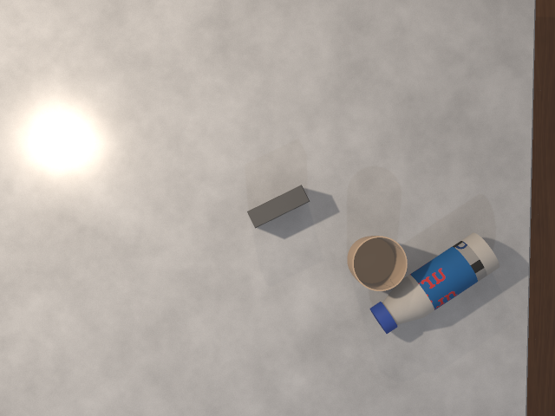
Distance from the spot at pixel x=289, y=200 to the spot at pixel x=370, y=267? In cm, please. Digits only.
11.3
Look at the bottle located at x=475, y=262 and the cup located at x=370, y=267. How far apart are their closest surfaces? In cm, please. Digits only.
0.7
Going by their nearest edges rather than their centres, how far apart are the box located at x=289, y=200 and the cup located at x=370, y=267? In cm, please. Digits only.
6.2
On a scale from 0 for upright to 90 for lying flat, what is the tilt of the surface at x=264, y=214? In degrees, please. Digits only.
90
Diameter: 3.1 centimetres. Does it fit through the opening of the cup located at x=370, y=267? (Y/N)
Y
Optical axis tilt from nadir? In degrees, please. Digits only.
1
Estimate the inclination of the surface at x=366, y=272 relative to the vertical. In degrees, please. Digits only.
90
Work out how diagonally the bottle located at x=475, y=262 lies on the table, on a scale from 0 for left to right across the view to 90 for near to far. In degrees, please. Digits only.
33
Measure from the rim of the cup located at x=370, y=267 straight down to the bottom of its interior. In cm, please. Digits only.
5.0
